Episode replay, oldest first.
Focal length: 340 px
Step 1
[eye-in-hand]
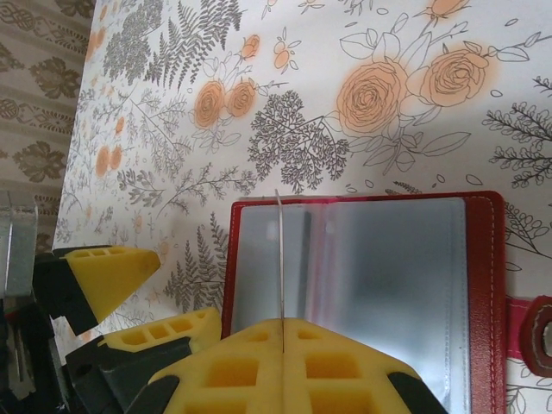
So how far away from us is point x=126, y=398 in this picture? The camera depth at point x=126, y=398 is 139 mm.
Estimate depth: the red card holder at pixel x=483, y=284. The red card holder at pixel x=483, y=284 has a depth from the camera of 131 mm.
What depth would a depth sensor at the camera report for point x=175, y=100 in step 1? In camera coordinates, point x=175, y=100 in step 1 has a depth of 316 mm.
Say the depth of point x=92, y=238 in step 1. Relative to the camera, point x=92, y=238 in step 1 sits at a depth of 409 mm.
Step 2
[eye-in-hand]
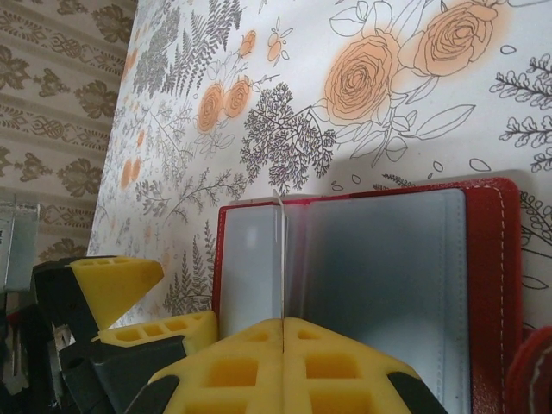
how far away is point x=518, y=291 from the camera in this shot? Point x=518, y=291 has a depth from the camera of 87 mm.
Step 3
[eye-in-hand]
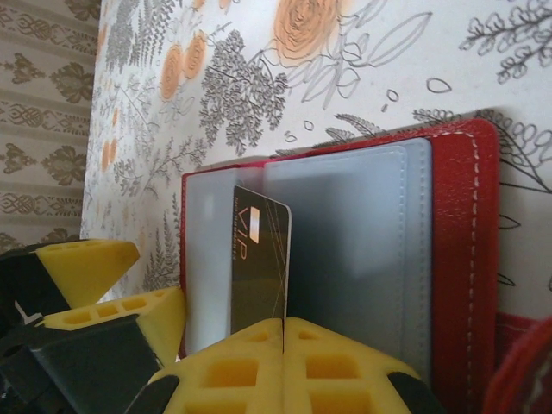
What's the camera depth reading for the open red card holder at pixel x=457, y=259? The depth of the open red card holder at pixel x=457, y=259 is 74 mm.
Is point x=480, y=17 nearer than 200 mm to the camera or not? yep
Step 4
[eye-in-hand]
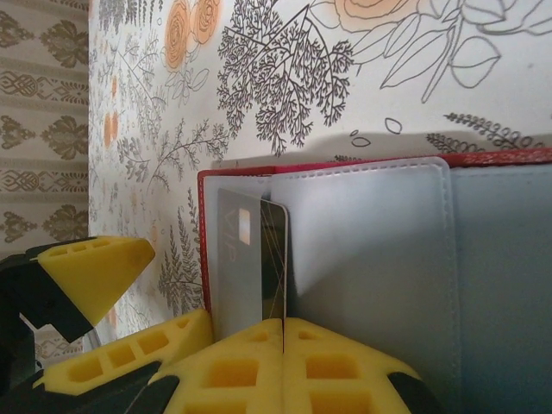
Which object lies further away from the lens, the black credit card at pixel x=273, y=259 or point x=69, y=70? When the black credit card at pixel x=273, y=259 and point x=69, y=70 are compared by camera distance, the farther is point x=69, y=70.
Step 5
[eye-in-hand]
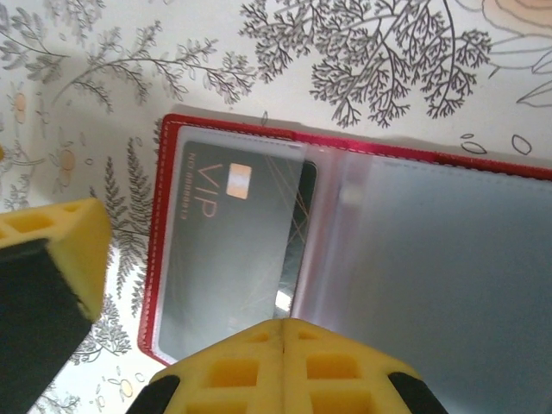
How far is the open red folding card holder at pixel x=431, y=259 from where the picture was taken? The distance between the lens and the open red folding card holder at pixel x=431, y=259 is 92 mm.
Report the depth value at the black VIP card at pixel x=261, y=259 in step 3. The black VIP card at pixel x=261, y=259 in step 3 has a depth from the camera of 111 mm.
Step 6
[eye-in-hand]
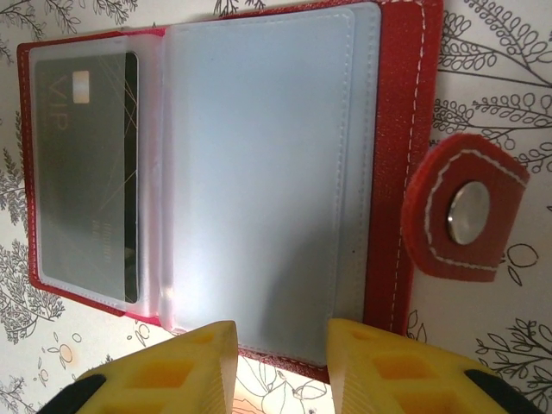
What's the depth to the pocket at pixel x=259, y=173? The pocket at pixel x=259, y=173 appears at a camera distance of 96 mm.
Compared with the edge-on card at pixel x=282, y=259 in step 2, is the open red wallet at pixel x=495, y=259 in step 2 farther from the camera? nope
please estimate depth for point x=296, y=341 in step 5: The camera's distance to point x=296, y=341 in step 5 comes out to 77 mm.
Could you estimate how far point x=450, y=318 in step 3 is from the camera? Point x=450, y=318 in step 3 lies at roughly 75 mm from the camera.
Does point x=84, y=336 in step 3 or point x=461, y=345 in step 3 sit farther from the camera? Of point x=84, y=336 in step 3 and point x=461, y=345 in step 3, the one with the larger depth is point x=84, y=336 in step 3.
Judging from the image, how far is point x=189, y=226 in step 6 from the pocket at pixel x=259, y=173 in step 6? Going straight from point x=189, y=226 in step 6 to the pocket at pixel x=259, y=173 in step 6 covers 31 mm.
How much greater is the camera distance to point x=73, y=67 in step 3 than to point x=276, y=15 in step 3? From the viewpoint, point x=73, y=67 in step 3 is farther than point x=276, y=15 in step 3 by approximately 423 mm.
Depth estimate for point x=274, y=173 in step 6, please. Point x=274, y=173 in step 6 appears at a camera distance of 94 mm.
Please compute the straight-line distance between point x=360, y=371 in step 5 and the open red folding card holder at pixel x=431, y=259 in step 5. A straight line from point x=360, y=371 in step 5 to the open red folding card holder at pixel x=431, y=259 in step 5 would be 42 mm long.
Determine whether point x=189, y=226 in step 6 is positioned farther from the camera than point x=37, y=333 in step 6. nope
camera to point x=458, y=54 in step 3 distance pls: The camera's distance to point x=458, y=54 in step 3 comes out to 81 mm.
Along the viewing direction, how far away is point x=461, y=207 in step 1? From where the picture was taken, point x=461, y=207 in step 1 is about 141 mm away.
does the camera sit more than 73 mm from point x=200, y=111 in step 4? yep
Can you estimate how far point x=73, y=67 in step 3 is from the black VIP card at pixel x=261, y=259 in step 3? As the crow flies, the black VIP card at pixel x=261, y=259 in step 3 to point x=73, y=67 in step 3 is 624 mm.
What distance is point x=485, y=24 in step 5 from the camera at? The image puts point x=485, y=24 in step 5 at a depth of 84 mm.
